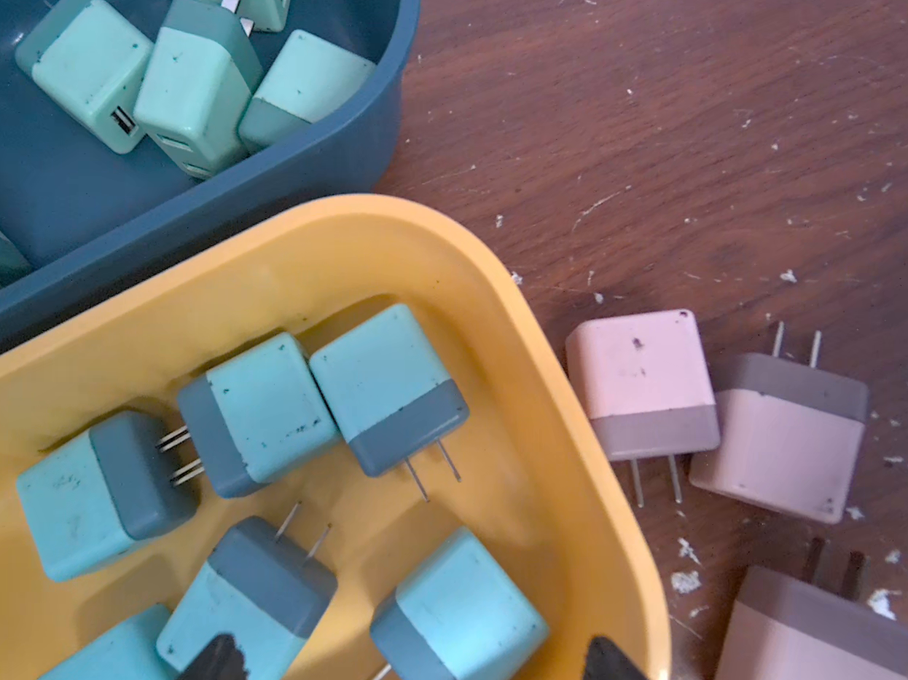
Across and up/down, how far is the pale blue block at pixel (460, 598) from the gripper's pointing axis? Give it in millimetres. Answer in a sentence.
In gripper coordinates, pointing the fingers straight at the pale blue block at pixel (460, 598) calls for a shift of 17 mm right and 41 mm down.
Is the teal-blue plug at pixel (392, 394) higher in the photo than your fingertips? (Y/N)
Y.
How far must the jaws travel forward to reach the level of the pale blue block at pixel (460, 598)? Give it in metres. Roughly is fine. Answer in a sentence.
Measured along the approach axis, the fingertips are short of the pale blue block at pixel (460, 598) by 0.04 m.
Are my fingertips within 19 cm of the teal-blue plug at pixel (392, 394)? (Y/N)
Y
